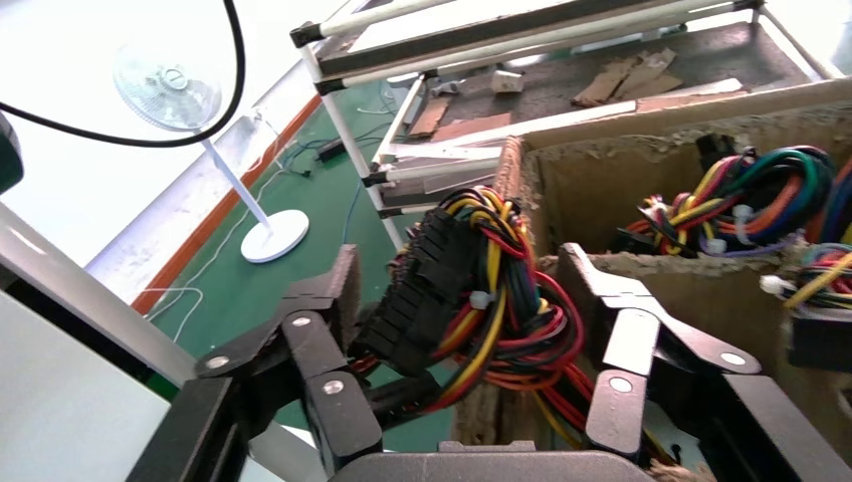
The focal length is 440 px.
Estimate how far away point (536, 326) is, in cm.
13.6
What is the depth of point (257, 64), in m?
2.523
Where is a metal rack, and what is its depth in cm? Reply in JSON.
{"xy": [581, 22], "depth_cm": 79.6}
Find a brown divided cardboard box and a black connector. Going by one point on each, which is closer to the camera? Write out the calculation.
Brown divided cardboard box: at (581, 171), depth: about 23.6 cm
Black connector: at (412, 316), depth: about 12.5 cm
Depths: 12.5 < 23.6
Answer: black connector
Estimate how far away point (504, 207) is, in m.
0.137
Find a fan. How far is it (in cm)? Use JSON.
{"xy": [170, 92], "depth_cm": 154.1}
